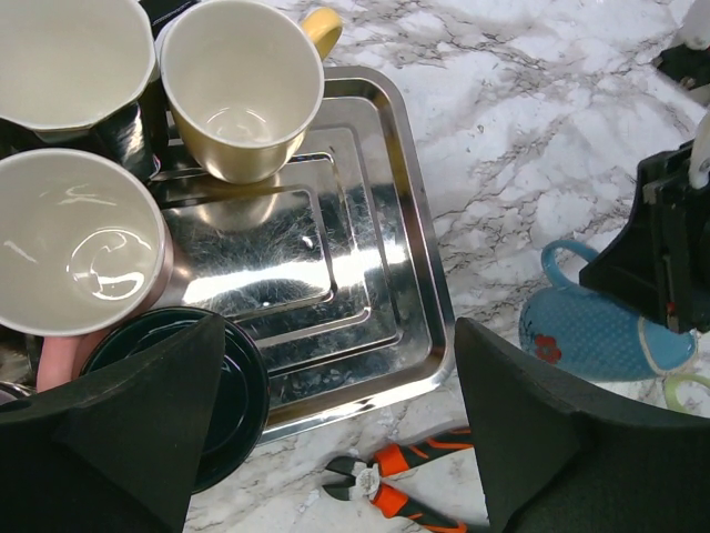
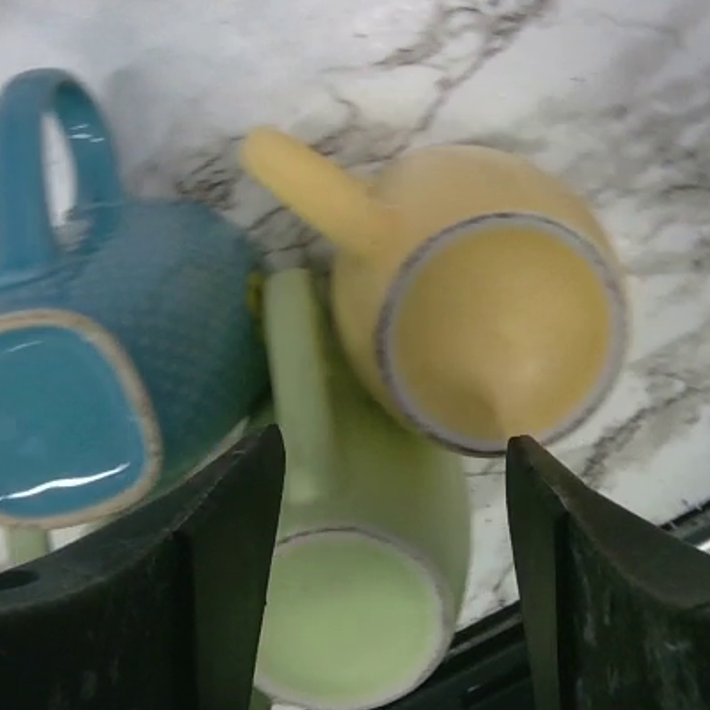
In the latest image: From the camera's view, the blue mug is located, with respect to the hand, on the left.
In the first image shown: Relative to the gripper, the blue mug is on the right.
